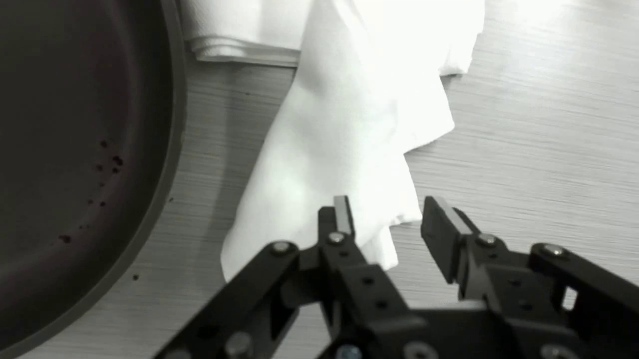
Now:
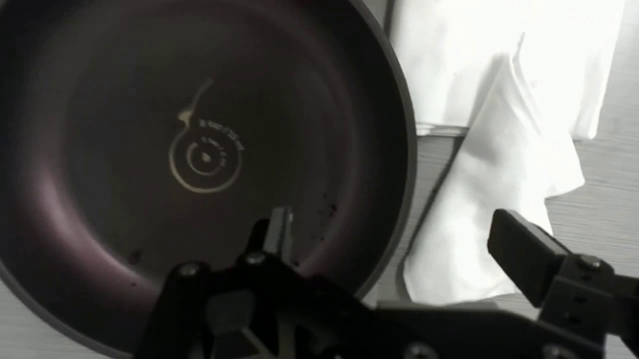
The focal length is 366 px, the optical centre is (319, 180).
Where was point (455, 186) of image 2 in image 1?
[283, 132]
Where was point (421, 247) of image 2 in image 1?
[240, 216]
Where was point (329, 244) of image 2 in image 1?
[111, 212]
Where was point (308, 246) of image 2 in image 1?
[84, 214]
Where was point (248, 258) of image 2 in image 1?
on the gripper
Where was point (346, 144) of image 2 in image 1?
[128, 70]
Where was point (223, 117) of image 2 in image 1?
out of view
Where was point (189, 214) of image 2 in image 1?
out of view
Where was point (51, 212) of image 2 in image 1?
out of view
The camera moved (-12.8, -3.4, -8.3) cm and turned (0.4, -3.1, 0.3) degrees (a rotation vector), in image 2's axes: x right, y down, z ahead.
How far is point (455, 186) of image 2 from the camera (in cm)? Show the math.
In image 1: (283, 132)
Lens distortion: small
Corrected for the turn = (283, 132) rotated by (-0.4, 3.1, -0.3) degrees = (303, 135)
Disparity in x = 303 − 455 = -152 px
Pixels from centre = 303 − 319 = -16 px
Depth = (focal length × move right − pixels from centre × move ahead) / disparity = (366 × (-12.8) − (-16) × (-8.3)) / (-152) = (-4684.8 − 132.8) / (-152) = -4817.6 / (-152) = 31.7 cm
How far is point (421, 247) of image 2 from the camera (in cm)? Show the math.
In image 1: (240, 216)
Lens distortion: small
Corrected for the turn = (240, 216) rotated by (-0.4, 3.1, -0.3) degrees = (261, 219)
Disparity in x = 261 − 421 = -160 px
Pixels from centre = 261 − 319 = -58 px
Depth = (focal length × move right − pixels from centre × move ahead) / disparity = (366 × (-12.8) − (-58) × (-8.3)) / (-160) = (-4684.8 − 481.4) / (-160) = -5166.2 / (-160) = 32.3 cm
